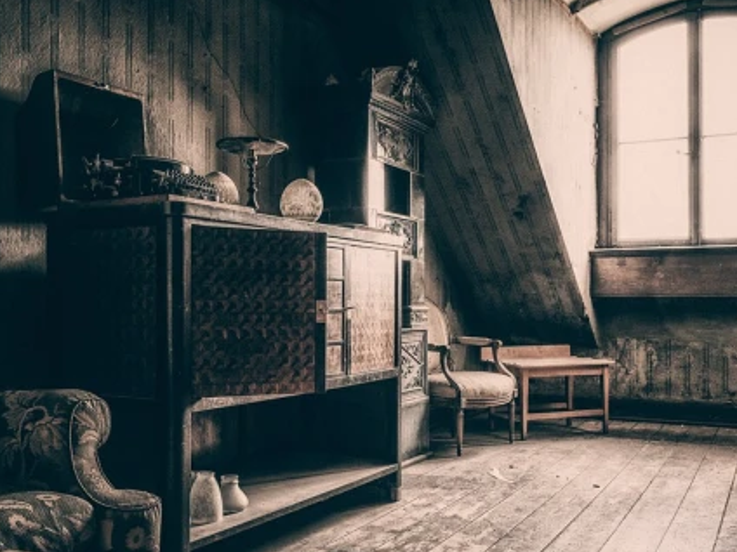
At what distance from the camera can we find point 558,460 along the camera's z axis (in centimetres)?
443

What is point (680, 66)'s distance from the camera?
621 cm

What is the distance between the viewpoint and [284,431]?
3.94 meters

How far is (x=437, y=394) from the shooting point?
482cm

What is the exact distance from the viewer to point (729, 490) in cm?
373

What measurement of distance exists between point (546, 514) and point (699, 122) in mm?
4039

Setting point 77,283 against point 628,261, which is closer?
point 77,283

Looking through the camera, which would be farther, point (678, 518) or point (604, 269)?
point (604, 269)

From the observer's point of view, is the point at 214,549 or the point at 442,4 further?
the point at 442,4

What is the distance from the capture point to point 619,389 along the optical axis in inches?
243

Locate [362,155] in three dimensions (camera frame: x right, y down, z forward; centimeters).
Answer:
(-3, -64, 414)

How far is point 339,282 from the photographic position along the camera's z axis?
304 cm

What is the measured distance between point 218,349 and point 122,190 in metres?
0.61

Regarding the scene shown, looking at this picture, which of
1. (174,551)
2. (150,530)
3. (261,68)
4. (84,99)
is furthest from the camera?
(261,68)

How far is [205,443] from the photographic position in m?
3.41

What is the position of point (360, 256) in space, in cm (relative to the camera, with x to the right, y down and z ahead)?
(-3, -8, 323)

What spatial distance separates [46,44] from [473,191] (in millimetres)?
3220

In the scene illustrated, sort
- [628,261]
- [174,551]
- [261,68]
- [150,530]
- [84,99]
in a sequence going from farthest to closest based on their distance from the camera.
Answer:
[628,261] → [261,68] → [84,99] → [174,551] → [150,530]

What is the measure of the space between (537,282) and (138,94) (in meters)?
3.60

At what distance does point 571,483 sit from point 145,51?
2.82 meters

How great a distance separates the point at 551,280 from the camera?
5.80 meters

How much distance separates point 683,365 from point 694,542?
130 inches

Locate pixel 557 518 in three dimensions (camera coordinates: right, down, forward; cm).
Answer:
(79, 102, 323)
